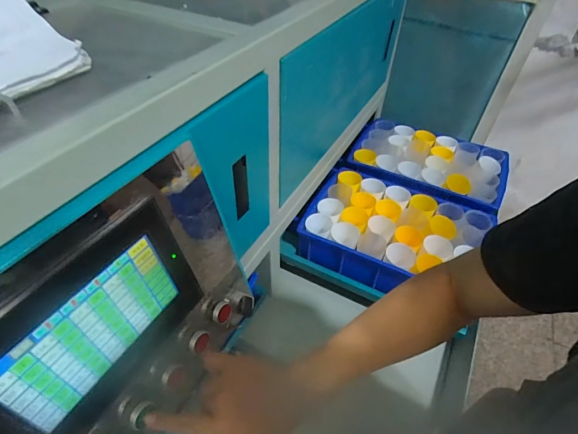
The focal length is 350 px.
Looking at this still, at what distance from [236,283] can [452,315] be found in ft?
0.871

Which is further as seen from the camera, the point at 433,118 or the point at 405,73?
the point at 433,118

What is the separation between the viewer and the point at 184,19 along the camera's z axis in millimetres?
475

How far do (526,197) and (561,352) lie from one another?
1.343m

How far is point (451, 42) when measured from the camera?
1190 mm

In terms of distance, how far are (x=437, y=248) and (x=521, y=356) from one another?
319mm

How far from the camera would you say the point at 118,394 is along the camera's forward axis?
0.354 metres

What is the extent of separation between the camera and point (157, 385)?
0.372m

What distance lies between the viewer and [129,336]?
324mm

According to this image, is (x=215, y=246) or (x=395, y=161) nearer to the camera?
(x=215, y=246)

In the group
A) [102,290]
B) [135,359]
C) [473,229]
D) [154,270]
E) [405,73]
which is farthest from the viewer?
[405,73]

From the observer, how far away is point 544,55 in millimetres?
1204

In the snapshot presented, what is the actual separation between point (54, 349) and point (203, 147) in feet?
0.765

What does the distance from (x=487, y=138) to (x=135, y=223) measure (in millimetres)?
1454

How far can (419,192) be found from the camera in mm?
861

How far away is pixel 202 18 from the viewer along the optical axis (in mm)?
472

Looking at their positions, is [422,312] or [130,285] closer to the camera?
[130,285]

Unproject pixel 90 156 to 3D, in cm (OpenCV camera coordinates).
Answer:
(-22.3, -6.8, 38.8)

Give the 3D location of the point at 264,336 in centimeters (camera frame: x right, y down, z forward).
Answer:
(-5.3, 25.8, 74.3)

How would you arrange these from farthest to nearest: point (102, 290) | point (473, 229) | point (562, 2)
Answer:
point (562, 2) > point (473, 229) > point (102, 290)

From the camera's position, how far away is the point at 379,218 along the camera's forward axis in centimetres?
79.2

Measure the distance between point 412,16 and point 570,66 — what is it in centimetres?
56.9

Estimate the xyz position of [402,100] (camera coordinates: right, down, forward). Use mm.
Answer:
(474, -483, 1439)
